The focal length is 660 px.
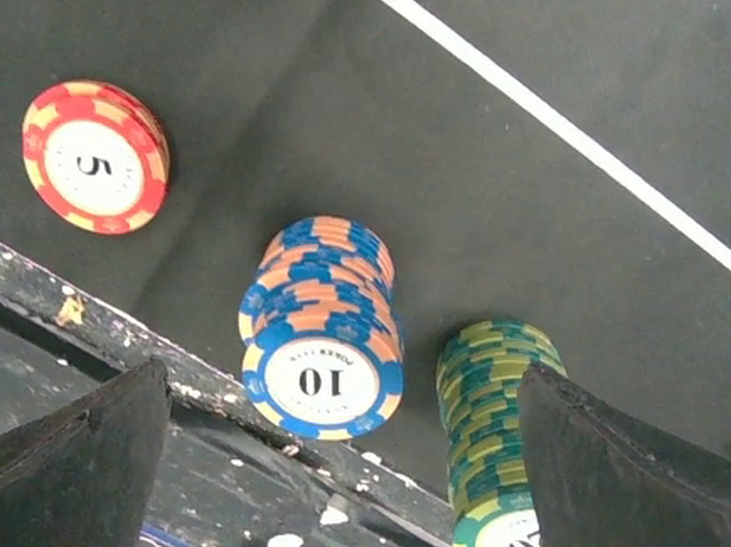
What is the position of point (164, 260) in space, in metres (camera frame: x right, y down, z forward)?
(-0.063, -0.004, 0.206)

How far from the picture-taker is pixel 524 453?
5.68 inches

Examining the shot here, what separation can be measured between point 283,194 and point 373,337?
0.059 meters

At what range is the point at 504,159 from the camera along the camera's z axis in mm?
182

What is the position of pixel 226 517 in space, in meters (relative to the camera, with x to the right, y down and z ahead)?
(-0.059, 0.104, 0.276)

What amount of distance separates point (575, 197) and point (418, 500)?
14.0 cm

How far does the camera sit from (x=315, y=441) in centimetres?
25.2

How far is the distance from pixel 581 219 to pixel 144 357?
16.1cm

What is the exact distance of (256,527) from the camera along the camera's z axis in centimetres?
27.8

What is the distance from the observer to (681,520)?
7.6 centimetres

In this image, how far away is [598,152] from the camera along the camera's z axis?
179mm

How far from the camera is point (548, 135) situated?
0.582ft

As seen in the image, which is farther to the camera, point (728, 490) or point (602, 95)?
point (602, 95)

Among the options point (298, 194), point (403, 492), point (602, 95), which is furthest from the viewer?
point (403, 492)

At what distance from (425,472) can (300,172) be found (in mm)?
126

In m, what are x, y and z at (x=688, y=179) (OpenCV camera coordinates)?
(0.087, -0.026, 0.182)

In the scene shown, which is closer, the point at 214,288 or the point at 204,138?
the point at 204,138

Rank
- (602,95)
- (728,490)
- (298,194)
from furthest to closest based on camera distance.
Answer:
(298,194) → (602,95) → (728,490)

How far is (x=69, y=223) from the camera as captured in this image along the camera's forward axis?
0.659 ft

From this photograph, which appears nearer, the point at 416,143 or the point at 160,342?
the point at 416,143

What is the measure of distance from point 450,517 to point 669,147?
0.165 metres

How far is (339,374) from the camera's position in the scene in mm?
159

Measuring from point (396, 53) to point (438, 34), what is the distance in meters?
0.011
